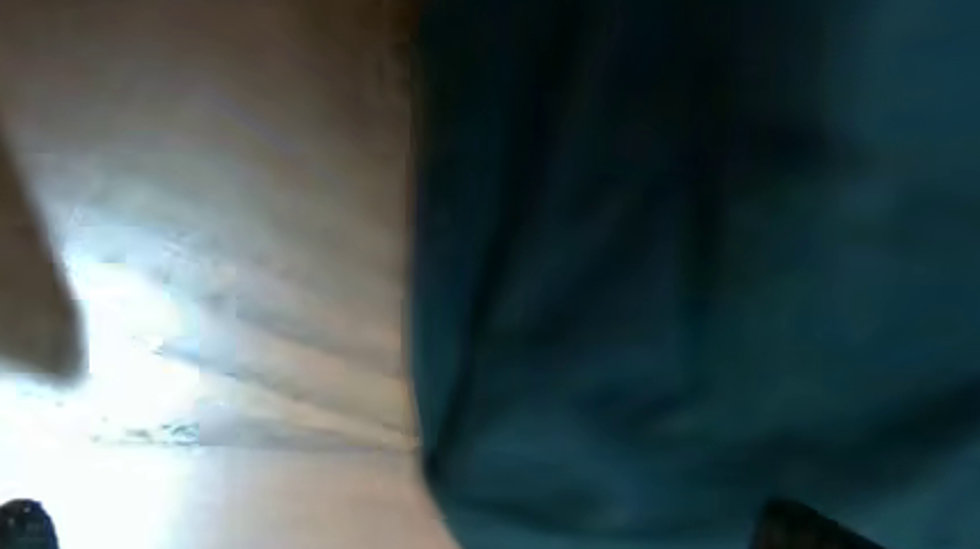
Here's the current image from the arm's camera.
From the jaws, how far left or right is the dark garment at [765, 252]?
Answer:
Approximately 0.071 m to the right.
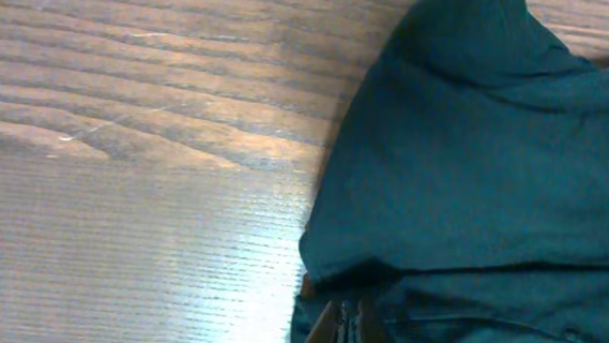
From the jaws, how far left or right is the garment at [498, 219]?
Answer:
Approximately 0.087 m to the right.
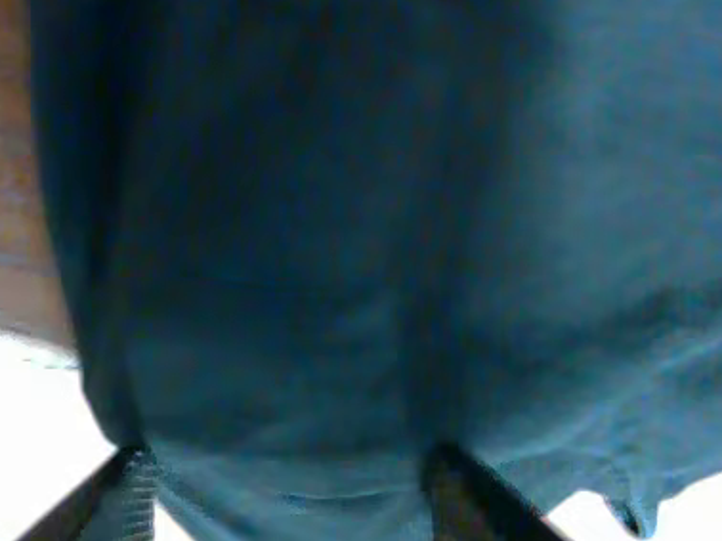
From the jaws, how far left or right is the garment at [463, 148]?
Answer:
Approximately 0.032 m to the right.
